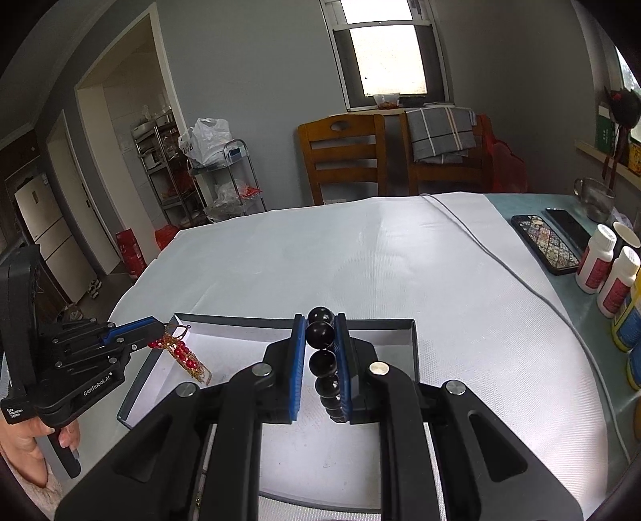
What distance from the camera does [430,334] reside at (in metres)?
0.24

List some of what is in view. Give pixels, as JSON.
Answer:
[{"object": "black bead bracelet", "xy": [322, 360]}, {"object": "grey cable", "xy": [501, 263]}]

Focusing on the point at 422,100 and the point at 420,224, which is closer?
the point at 420,224

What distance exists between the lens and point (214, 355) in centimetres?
27.0

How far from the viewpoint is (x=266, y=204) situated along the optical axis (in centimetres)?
137.6

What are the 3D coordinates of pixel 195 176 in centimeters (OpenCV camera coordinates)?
(-74.7, -52.3, 130.7)

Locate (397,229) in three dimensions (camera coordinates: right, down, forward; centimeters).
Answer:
(13.7, -5.7, 40.7)

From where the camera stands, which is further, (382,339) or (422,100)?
(422,100)

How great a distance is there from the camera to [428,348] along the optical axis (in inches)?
8.83

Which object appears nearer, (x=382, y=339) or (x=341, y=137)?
(x=382, y=339)

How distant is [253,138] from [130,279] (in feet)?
6.87

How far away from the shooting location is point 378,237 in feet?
1.31

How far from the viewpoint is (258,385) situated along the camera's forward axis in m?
0.07

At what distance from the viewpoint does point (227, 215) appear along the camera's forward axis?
3.858ft

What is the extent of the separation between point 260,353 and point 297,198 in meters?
1.18

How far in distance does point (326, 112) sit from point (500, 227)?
1007 millimetres

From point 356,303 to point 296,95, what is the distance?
111.5cm

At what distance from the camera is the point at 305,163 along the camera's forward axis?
45.35 inches
